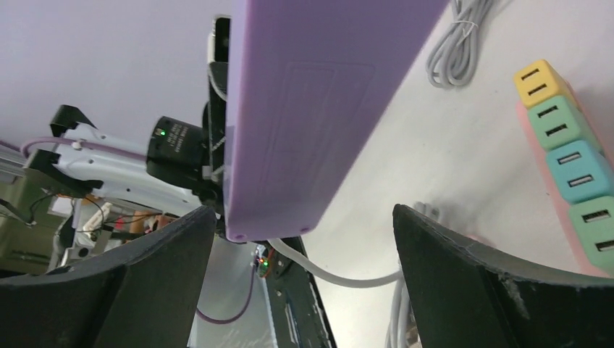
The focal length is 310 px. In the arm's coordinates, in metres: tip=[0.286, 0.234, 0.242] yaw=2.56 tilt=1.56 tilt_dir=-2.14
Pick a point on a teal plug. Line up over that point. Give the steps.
Teal plug: pixel (557, 119)
Going straight down, the gripper lands at: (302, 210)
Offset right in the image ≈ 0.092 m
Offset up in the image ≈ 0.089 m
Image right, in the arm's axes = (cos(yaw), sin(yaw)) = (cos(2.56), sin(2.56)) = (-0.836, 0.549)
Image up, in the arm's axes = (-sin(yaw), cos(yaw)) = (-0.549, -0.836)
Move = offset right × image right + offset up × image up = 0.092 × (-0.836, 0.549) + 0.089 × (-0.549, -0.836) = (-0.126, -0.024) m
Goal = tip + move = (0.286, 0.234) + (-0.126, -0.024) = (0.160, 0.210) m
Length of the move = √((-0.126)² + (-0.024)²) = 0.128 m
Lined up already (within 0.02 m)? 0.128 ≥ 0.02, so no
